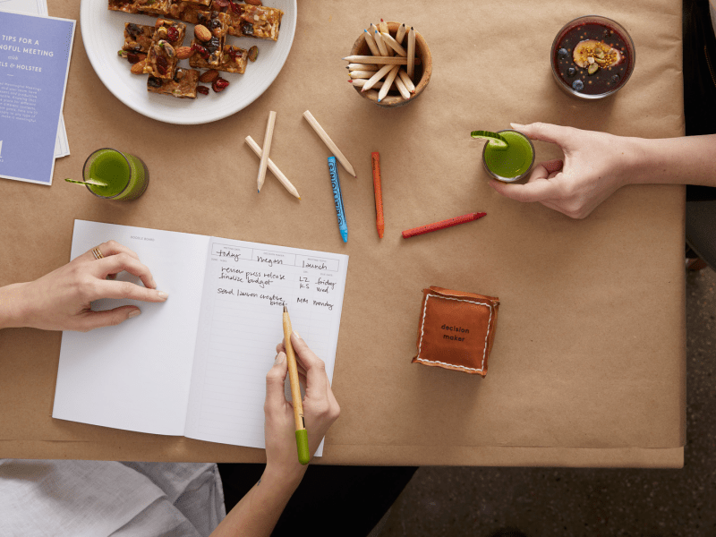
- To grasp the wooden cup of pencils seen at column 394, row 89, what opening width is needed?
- 8 centimetres
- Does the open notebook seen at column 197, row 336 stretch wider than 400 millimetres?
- no
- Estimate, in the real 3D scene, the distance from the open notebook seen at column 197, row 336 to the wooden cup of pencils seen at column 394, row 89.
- 34 centimetres
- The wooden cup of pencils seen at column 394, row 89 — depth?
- 61 centimetres
